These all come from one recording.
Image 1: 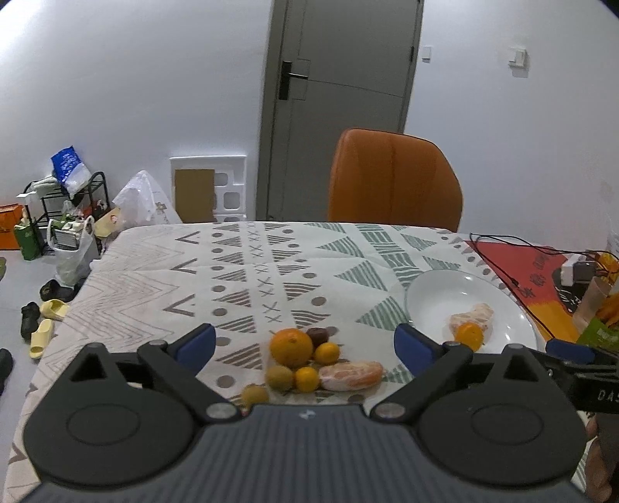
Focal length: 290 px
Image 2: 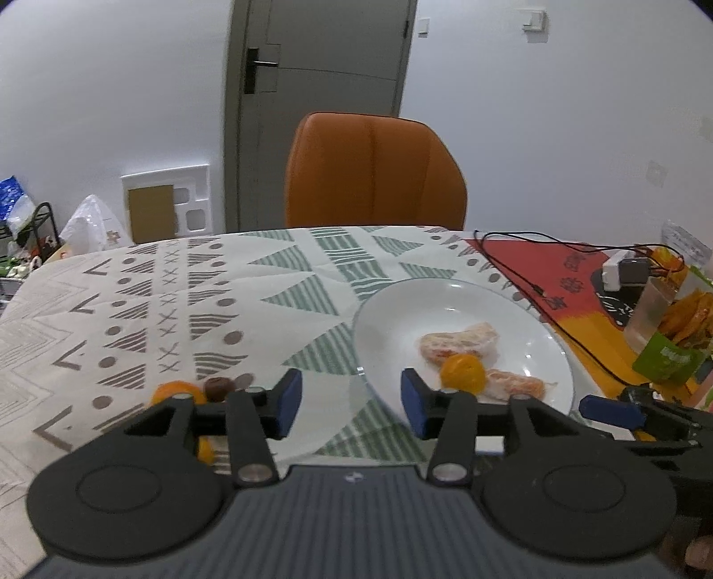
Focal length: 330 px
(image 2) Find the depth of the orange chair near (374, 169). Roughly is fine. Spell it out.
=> seventy-six centimetres
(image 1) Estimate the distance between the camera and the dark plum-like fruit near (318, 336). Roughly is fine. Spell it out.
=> thirty-one centimetres
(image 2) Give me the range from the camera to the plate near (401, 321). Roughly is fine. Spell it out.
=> thirty-two centimetres
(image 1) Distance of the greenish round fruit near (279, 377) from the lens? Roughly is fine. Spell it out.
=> twenty-six centimetres
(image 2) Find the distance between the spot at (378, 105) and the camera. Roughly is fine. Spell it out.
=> one hundred fifty-two centimetres
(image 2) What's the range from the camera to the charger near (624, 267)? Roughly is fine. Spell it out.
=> forty-six centimetres
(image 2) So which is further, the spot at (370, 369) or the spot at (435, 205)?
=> the spot at (435, 205)
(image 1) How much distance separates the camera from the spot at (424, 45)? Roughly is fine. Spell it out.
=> one hundred twenty-seven centimetres
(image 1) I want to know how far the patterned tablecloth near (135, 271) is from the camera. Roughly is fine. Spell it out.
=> thirty-eight centimetres
